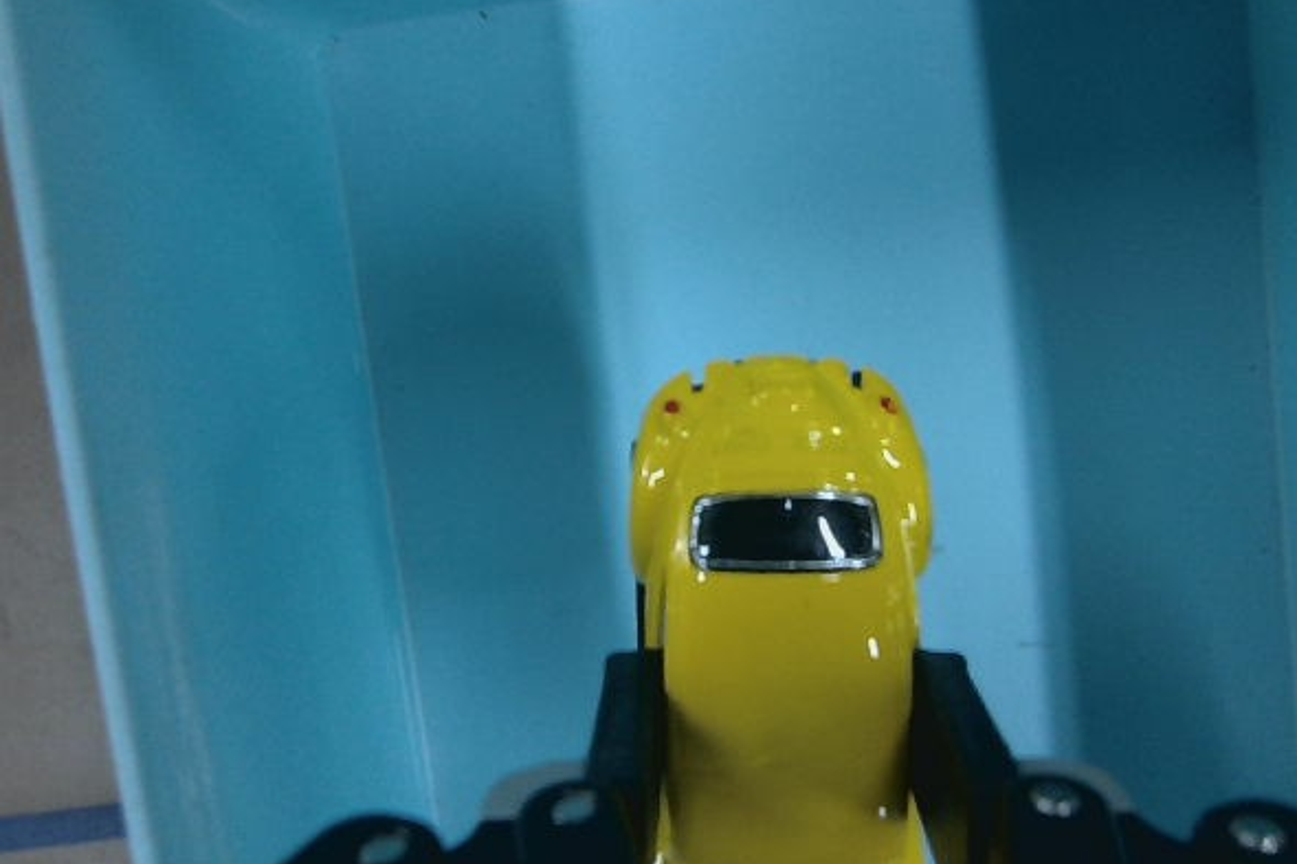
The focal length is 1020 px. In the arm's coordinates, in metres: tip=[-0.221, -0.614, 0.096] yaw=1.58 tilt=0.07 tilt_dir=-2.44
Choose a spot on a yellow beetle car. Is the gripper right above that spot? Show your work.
Yellow beetle car: at (779, 497)
Where the gripper would land: (785, 720)
Gap right in the image ≈ -0.001 m
Gap up in the image ≈ 0.038 m
Image right, in the arm's axes = (cos(yaw), sin(yaw)) = (cos(1.58), sin(1.58)) = (-0.009, 1.000)
Image up, in the arm's axes = (-sin(yaw), cos(yaw)) = (-1.000, -0.009)
Move = gap right × image right + gap up × image up = -0.001 × (-0.009, 1.000) + 0.038 × (-1.000, -0.009) = (-0.038, -0.001) m
New position = tip + move = (-0.221, -0.614) + (-0.038, -0.001) = (-0.259, -0.615) m
Length of the move = √((-0.038)² + (-0.001)²) = 0.038 m
Lined up (within 0.02 m)? 0.038 ≥ 0.02, so no
